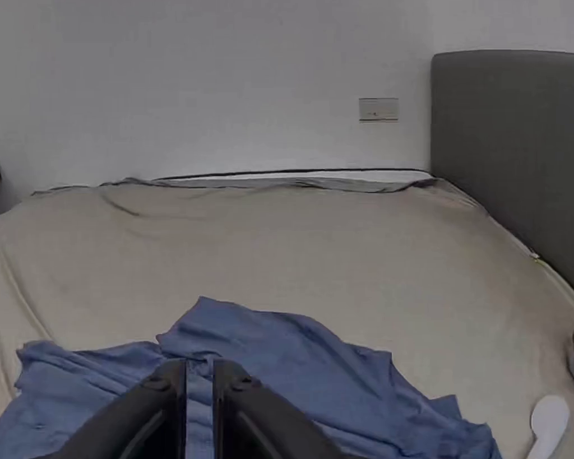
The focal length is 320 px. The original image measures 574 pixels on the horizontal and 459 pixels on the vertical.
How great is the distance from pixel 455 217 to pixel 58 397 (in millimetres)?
1085

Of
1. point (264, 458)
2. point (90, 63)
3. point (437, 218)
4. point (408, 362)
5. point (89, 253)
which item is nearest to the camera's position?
point (264, 458)

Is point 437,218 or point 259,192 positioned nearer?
point 437,218

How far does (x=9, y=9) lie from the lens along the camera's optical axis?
2.966 ft

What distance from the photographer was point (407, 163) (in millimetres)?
1418

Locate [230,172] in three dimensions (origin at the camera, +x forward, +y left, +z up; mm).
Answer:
(1394, 248, 256)

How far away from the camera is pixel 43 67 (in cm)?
108.3

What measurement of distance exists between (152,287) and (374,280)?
47.5cm

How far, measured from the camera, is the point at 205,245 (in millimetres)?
807

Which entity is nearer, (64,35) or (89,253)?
(89,253)

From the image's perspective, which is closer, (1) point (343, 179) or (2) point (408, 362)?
(2) point (408, 362)

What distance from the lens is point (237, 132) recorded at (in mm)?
1319

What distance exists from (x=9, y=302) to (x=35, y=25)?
4.497 feet

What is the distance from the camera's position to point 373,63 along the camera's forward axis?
121.0 cm

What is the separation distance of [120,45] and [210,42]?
0.405 m

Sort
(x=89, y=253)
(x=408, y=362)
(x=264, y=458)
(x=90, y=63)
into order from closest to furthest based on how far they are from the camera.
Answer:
(x=264, y=458) → (x=408, y=362) → (x=89, y=253) → (x=90, y=63)

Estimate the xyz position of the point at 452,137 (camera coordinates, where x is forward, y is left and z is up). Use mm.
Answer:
(1148, -670, 350)

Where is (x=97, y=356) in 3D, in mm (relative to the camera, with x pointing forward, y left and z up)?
(439, 306, -219)

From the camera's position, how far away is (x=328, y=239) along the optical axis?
0.831 meters

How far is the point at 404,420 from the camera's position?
0.371m

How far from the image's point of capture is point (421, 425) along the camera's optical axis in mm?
363

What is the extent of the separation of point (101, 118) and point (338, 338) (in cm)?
136.6

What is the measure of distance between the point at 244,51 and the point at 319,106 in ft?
1.252
